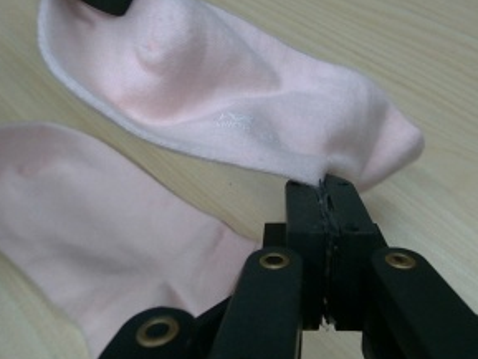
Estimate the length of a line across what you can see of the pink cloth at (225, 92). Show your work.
Physical size ~ 13.4 cm
Endpoints: (40, 13), (399, 167)
Size in pixels = sqrt((399 - 40)**2 + (167 - 13)**2) = 391 px
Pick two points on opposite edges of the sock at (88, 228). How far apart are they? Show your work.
Physical size ~ 8.0 cm
Endpoints: (45, 295), (131, 164)
Size in pixels = sqrt((131 - 45)**2 + (295 - 164)**2) = 157 px
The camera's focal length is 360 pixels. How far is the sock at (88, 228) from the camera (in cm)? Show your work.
Distance = focal length * physical size / size in pixels = 360 * 8.0 / 157 = 18.3 cm
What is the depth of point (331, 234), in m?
0.08
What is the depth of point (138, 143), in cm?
22.6
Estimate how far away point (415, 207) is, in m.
0.20
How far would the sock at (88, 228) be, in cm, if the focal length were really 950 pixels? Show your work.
Distance = focal length * physical size / size in pixels = 950 * 8.0 / 157 = 48.4 cm
